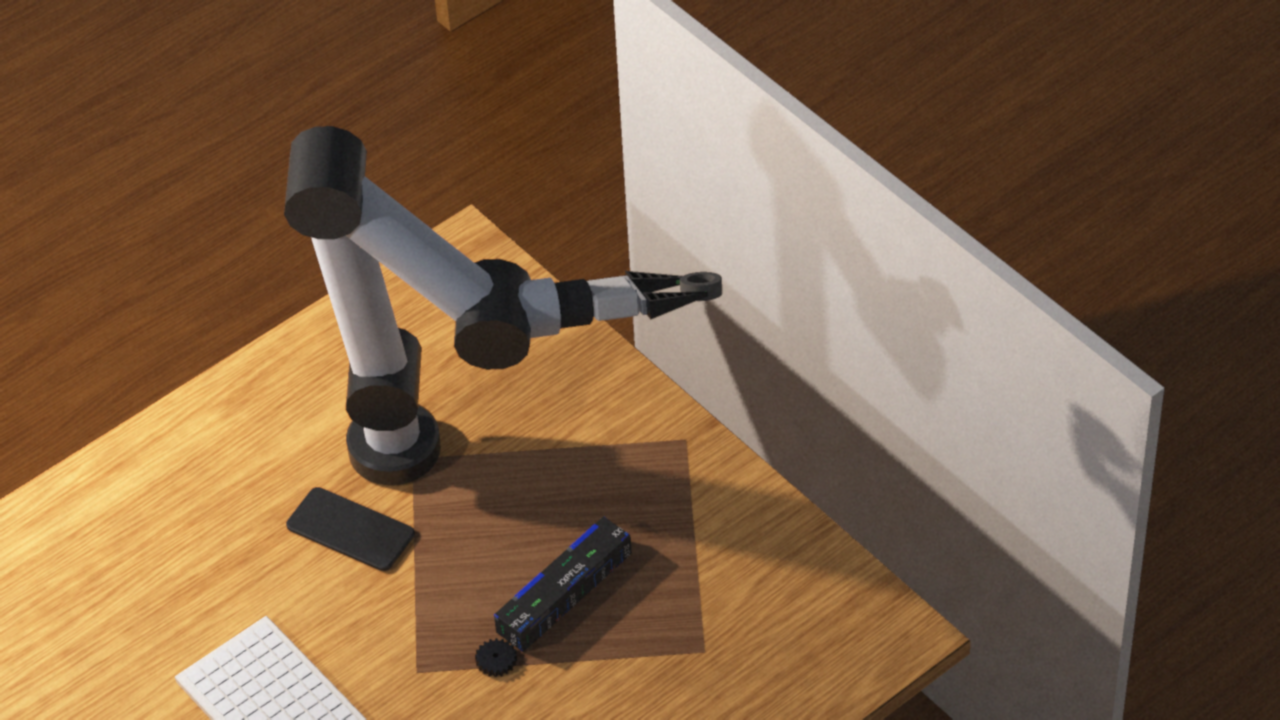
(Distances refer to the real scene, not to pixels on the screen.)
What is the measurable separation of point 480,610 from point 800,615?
1.219 feet

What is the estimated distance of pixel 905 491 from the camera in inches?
170.94

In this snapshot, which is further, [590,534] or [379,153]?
[379,153]

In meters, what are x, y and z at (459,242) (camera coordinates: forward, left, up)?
(4.251, 0.230, 0.150)

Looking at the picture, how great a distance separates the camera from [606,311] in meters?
3.745

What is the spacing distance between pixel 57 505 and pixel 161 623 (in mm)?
228

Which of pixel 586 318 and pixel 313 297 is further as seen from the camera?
pixel 313 297

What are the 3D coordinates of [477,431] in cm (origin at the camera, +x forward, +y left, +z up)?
(404.7, 19.8, -8.7)

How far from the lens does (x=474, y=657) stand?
12.560ft

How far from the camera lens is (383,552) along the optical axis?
392.1cm

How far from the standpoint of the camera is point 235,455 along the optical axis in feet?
13.245

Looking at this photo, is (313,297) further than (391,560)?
Yes

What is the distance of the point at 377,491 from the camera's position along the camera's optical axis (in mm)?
3992

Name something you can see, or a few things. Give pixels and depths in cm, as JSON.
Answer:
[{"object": "box", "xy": [562, 584], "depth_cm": 384.5}]

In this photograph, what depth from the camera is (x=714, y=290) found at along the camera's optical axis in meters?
3.782

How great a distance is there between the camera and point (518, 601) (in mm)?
3831

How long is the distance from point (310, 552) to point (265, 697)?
22.2 centimetres

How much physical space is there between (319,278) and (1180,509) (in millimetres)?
1372
